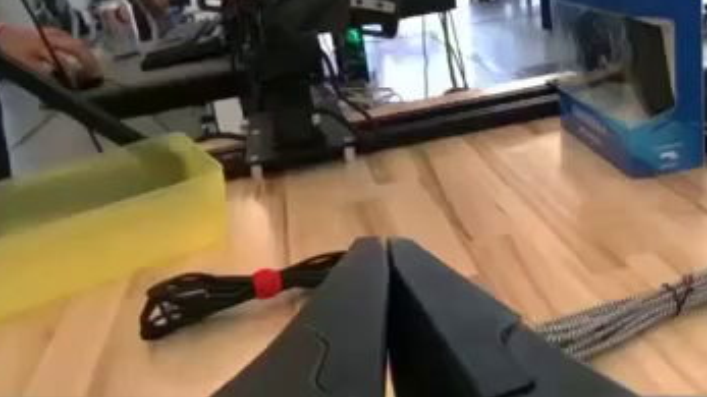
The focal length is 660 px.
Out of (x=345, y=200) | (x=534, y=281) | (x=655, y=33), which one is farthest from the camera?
(x=345, y=200)

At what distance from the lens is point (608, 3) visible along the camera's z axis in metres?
0.558

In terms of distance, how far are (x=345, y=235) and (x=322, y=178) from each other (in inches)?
5.87

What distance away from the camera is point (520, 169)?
653 millimetres

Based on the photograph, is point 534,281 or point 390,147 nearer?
point 534,281

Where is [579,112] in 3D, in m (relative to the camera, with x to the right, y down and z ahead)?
(0.234, -0.090, 0.687)

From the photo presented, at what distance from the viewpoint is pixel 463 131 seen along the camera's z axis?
2.562ft

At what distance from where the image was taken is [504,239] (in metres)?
0.528

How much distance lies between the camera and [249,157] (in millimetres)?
741

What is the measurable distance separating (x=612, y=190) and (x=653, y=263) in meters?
0.128

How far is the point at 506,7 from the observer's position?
16.707ft

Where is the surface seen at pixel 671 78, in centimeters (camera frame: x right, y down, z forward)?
(26.8, -10.2, 56.0)

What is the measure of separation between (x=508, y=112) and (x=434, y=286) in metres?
0.730

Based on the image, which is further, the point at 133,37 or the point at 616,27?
the point at 133,37

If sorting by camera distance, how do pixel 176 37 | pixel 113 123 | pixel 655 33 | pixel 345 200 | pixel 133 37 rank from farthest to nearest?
pixel 133 37
pixel 176 37
pixel 113 123
pixel 345 200
pixel 655 33

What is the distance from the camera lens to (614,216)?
0.536 metres

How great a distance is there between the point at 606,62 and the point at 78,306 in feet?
1.699

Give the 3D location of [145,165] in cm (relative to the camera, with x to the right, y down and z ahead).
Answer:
(-23.3, -3.7, 72.6)

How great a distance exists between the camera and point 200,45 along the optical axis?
1.185 metres

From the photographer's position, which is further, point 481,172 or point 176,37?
point 176,37

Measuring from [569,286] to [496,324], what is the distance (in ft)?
1.323

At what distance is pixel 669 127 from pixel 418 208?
0.228 metres

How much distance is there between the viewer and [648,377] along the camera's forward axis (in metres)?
0.363
